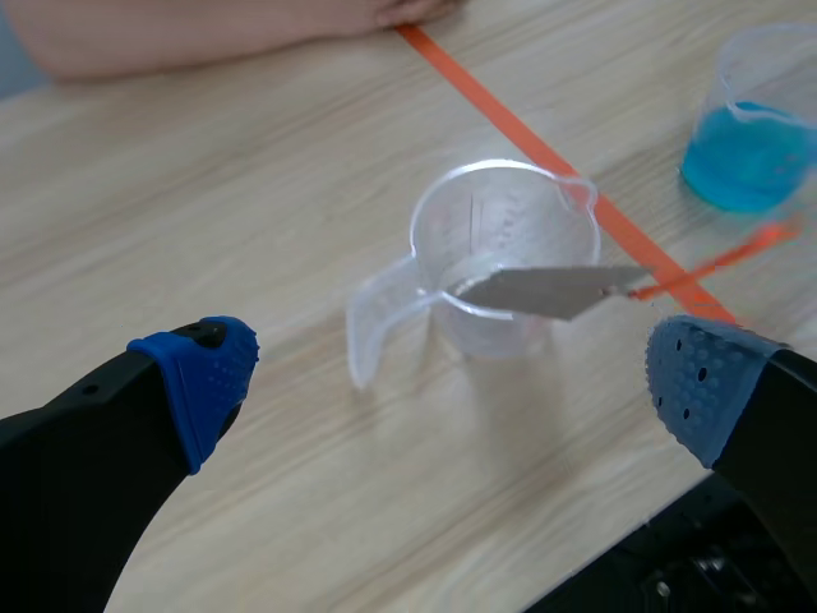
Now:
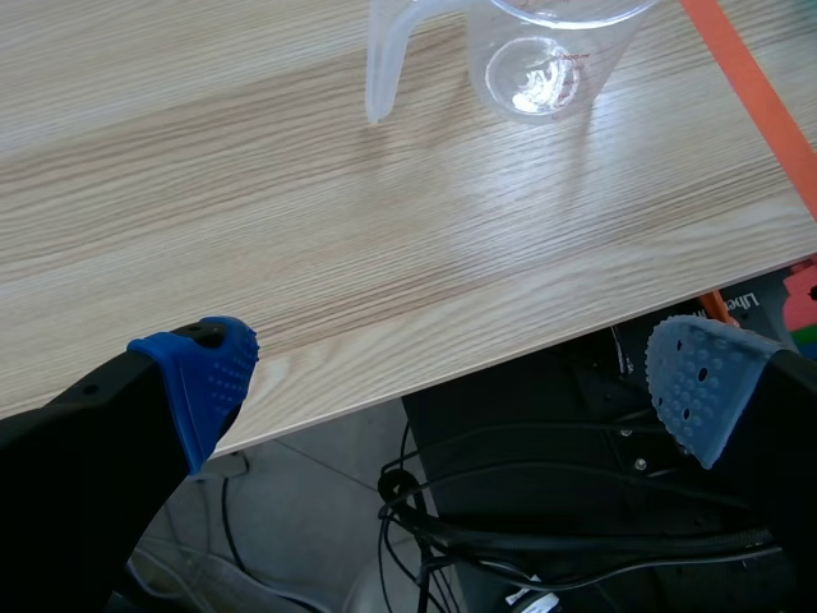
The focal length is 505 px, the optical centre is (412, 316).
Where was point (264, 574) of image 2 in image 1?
out of view
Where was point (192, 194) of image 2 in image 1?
[201, 490]
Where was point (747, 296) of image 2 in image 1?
hidden
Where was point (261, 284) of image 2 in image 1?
[285, 573]
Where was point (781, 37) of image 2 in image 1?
[684, 231]
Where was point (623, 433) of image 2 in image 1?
[665, 591]
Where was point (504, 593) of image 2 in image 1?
out of view
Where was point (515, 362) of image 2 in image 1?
hidden
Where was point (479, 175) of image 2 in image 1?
[467, 413]
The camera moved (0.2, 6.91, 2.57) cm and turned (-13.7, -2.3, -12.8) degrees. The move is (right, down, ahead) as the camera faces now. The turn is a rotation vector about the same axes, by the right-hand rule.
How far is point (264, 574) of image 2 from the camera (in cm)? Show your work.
Match in image 1: out of view, so can't triangulate
Depth by eye: about 89.0 cm
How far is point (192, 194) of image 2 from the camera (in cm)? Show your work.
Match in image 1: (201, 490)
Lens distortion: small
Without the rotation = (201, 490) rotated by (13.7, 2.3, 12.8) degrees = (214, 317)
Shift in y = 317 - 194 = 123 px
Pixels from centre = 317 - 316 = 1 px
Depth = (focal length * move down - pixels from centre * move ahead) / shift = (505 * 6.91 - 1 * 2.57) / 123 = (3489.55 - 2.57) / 123 = 3486.98 / 123 = 28.3 cm
